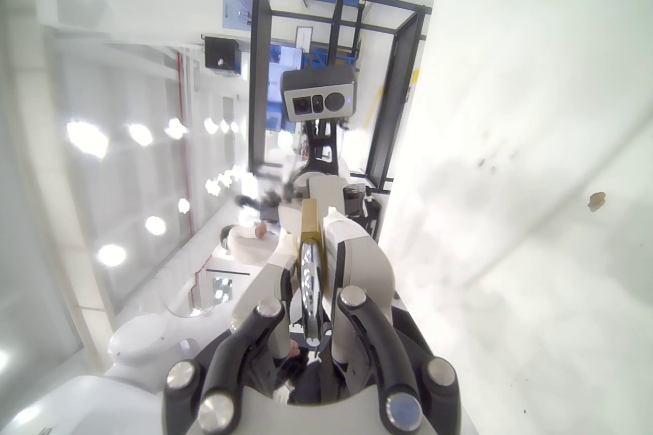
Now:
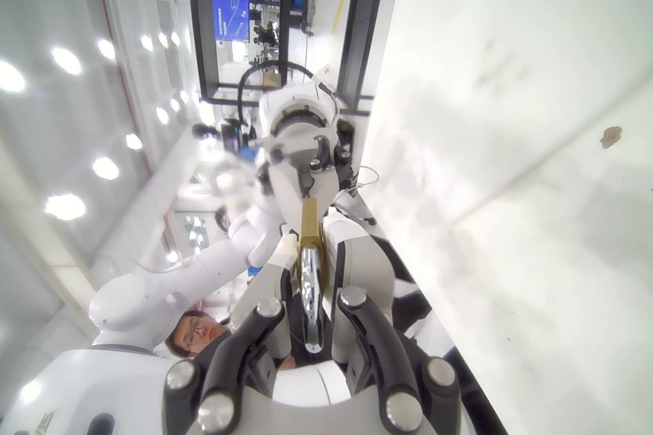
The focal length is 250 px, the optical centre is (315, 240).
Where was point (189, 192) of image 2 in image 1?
[222, 254]
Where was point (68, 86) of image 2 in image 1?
[138, 154]
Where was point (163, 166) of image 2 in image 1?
[204, 228]
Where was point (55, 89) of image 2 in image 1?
[127, 156]
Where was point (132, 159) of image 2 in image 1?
[179, 220]
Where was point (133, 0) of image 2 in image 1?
[204, 95]
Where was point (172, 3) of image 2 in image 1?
[235, 99]
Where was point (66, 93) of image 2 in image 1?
[135, 160]
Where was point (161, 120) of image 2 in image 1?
[210, 191]
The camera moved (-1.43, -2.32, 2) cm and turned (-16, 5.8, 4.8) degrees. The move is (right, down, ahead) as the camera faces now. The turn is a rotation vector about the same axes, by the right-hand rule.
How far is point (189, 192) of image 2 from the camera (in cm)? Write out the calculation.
Match in image 1: (222, 254)
Lens distortion: small
Corrected for the turn = (222, 254) rotated by (16, -5.8, -4.8) degrees = (188, 192)
Shift in x = 188 - 189 = -1 px, too small to triangulate
Estimated depth ≈ 492.9 cm
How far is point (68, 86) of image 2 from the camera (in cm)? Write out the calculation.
Match in image 1: (138, 154)
Lens distortion: too large to triangulate
Estimated depth ≈ 283.7 cm
